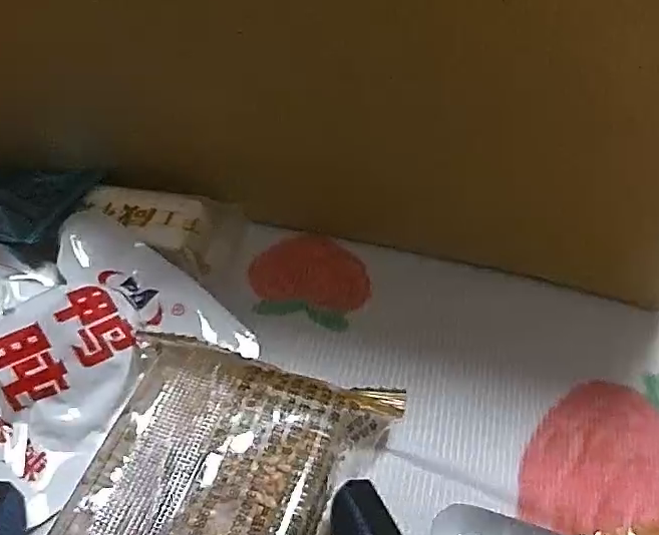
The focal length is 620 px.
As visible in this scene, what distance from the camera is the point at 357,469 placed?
12.5 cm

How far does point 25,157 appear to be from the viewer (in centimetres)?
18.7

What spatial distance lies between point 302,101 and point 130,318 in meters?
0.070

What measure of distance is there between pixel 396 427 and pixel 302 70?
8.9cm

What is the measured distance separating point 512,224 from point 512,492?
7.3cm

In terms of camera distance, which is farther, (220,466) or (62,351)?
(62,351)

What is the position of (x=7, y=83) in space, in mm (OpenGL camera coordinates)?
(-94, 59, -165)

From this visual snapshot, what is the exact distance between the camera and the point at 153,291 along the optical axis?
0.496 ft

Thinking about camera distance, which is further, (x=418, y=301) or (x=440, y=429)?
(x=418, y=301)

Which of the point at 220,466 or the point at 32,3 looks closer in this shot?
the point at 220,466

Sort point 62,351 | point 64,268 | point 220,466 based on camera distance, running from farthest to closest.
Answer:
point 64,268 → point 62,351 → point 220,466

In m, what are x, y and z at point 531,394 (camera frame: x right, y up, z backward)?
(0.054, -0.031, -0.153)

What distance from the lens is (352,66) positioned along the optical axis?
0.479 ft

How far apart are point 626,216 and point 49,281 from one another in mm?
157

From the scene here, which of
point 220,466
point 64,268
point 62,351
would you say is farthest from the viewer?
point 64,268

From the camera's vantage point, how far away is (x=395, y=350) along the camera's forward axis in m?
0.160

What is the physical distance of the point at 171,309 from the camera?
14.9 centimetres

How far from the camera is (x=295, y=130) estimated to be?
0.534ft

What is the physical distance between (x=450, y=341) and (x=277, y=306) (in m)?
0.048

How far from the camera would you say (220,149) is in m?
0.172

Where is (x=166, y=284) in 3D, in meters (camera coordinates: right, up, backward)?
(-0.042, -0.004, -0.154)

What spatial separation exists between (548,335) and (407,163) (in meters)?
0.061

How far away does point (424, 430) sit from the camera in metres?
0.142
